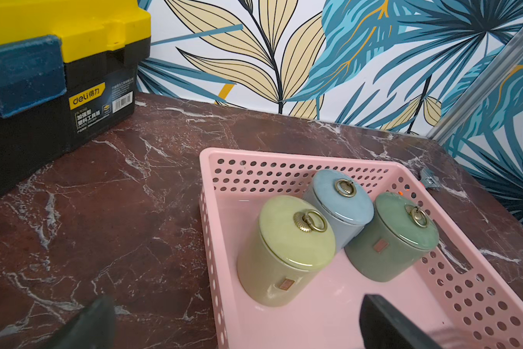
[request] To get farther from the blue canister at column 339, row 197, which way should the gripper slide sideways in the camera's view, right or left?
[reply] Left.
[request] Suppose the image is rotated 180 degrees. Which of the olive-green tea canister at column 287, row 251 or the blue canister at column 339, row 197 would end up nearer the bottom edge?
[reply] The blue canister.
